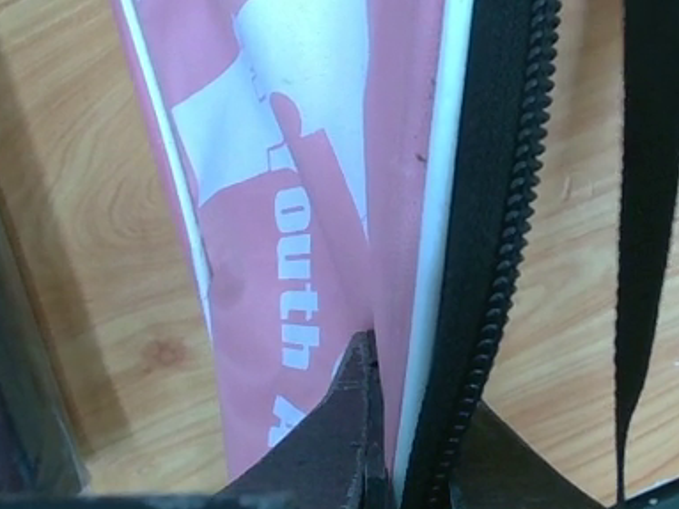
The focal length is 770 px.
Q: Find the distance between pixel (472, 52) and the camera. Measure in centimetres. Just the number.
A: 7.9
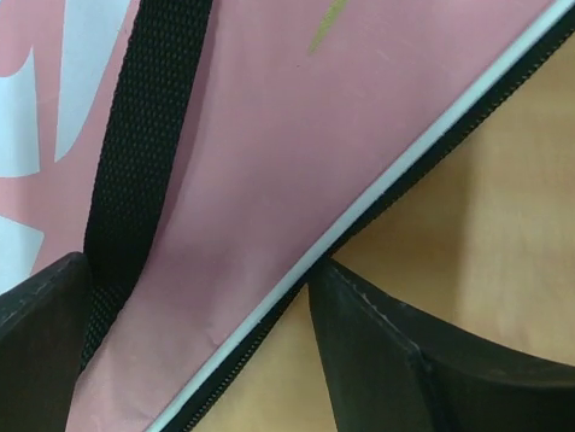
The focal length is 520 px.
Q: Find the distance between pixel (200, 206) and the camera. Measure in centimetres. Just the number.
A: 14.7
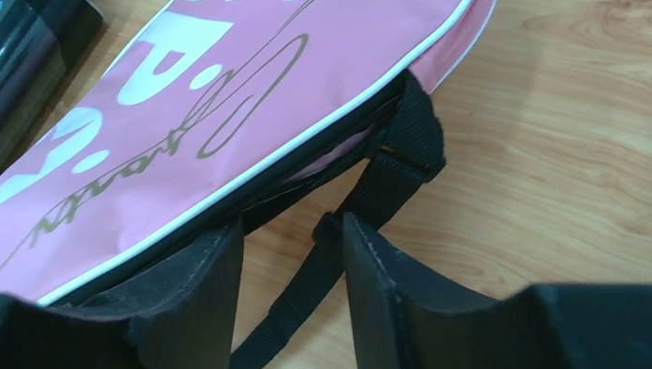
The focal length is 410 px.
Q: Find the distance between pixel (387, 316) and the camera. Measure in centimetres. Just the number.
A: 8.4
